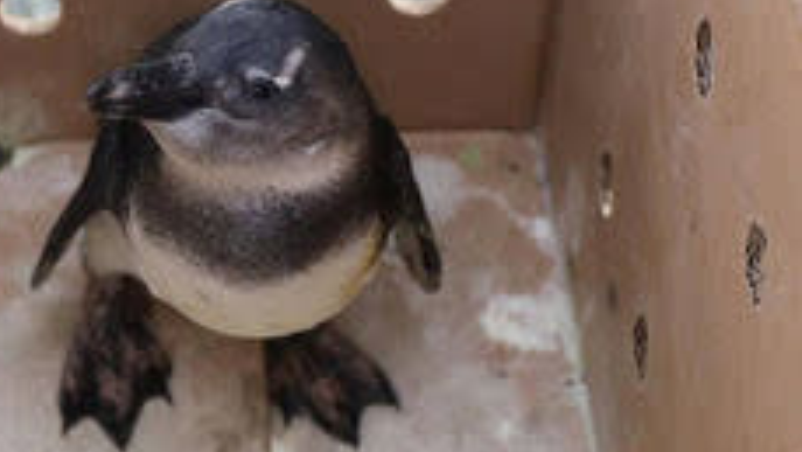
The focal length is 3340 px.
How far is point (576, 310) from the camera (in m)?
1.856
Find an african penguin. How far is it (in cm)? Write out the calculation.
Position in the image: (236, 215)
Opposite edges: (124, 446), (295, 5)
Size in the image = √((295 − 124)² + (446 − 5)²) = 473 px
Actual size ≈ 24.0 cm
Distance from the camera = focal length × actual size ÷ size in the image = 3340 × 24.0 ÷ 473 = 169.5 cm
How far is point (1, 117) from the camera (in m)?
1.902
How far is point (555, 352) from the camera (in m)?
1.850
